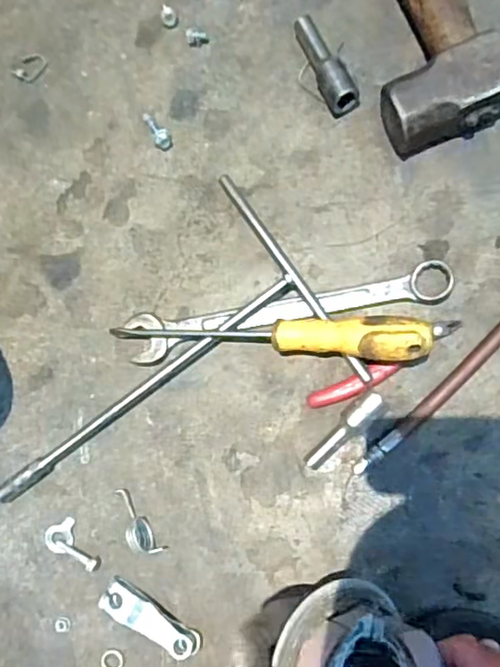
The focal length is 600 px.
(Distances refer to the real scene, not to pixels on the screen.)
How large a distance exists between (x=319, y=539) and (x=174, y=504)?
12.1cm

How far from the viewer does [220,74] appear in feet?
1.743

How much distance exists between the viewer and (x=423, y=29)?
1.581 feet

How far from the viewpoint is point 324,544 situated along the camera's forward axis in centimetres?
44.8

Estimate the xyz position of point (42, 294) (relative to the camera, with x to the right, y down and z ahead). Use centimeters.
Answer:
(-17.6, -3.0, 52.9)

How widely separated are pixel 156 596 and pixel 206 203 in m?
0.323

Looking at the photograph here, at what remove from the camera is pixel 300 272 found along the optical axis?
48.6 cm

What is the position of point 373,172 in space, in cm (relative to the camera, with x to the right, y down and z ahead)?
(9.8, -12.2, 49.4)

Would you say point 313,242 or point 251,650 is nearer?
point 251,650

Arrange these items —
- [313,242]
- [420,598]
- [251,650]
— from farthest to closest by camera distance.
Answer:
1. [313,242]
2. [420,598]
3. [251,650]

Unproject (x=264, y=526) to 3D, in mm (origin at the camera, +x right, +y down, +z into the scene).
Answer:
(12, 154, 458)

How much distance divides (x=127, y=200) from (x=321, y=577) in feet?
1.142

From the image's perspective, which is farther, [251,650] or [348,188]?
[348,188]

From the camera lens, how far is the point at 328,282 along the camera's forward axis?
0.484 metres

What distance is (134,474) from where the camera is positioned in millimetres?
487

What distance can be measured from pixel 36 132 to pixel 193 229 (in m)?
0.166

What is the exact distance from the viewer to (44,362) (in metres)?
0.520

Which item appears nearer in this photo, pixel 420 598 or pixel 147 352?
pixel 420 598

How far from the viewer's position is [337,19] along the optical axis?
52.4 centimetres

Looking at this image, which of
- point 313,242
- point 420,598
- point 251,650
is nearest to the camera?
point 251,650

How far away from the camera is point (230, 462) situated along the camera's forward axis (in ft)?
1.547

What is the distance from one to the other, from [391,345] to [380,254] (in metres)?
0.097

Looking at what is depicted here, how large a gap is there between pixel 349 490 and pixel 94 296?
265mm
